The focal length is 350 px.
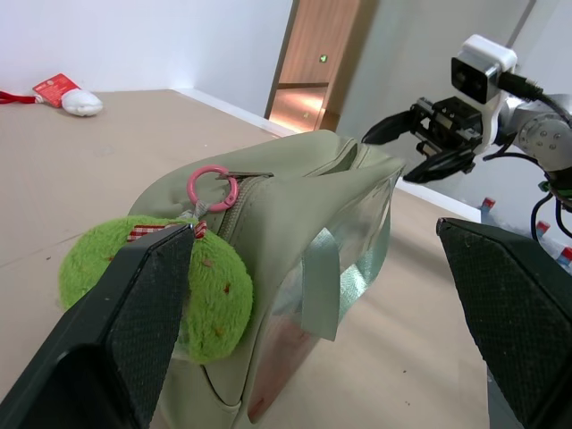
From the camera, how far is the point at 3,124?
47.8cm

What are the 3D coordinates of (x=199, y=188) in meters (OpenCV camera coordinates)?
(-0.037, -0.011, 0.150)

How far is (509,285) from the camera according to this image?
0.231ft

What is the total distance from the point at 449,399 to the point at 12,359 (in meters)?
0.312

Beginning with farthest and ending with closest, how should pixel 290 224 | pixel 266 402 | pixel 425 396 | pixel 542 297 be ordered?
pixel 425 396 > pixel 266 402 > pixel 290 224 > pixel 542 297

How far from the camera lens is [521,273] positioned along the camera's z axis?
67 millimetres

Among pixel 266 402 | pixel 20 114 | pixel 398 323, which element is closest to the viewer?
pixel 266 402

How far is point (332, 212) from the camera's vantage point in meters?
0.155

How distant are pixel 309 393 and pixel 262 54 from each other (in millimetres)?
1081

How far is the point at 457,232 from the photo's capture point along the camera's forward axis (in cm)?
9.3

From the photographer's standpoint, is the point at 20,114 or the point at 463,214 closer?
the point at 20,114

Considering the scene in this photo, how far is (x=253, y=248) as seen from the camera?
13.3 cm

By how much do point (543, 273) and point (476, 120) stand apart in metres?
0.310

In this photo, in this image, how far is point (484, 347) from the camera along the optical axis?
78mm

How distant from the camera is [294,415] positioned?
0.769 ft

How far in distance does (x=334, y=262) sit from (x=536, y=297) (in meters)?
0.107

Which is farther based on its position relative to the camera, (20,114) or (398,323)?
(20,114)

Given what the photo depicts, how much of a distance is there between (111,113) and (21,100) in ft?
0.427

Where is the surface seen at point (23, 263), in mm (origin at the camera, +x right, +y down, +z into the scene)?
(-214, 40, 282)

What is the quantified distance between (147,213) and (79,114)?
0.535m

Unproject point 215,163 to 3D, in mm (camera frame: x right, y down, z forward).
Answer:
(-34, -25, 170)

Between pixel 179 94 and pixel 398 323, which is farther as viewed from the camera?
pixel 179 94

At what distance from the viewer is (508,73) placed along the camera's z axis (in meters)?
0.289
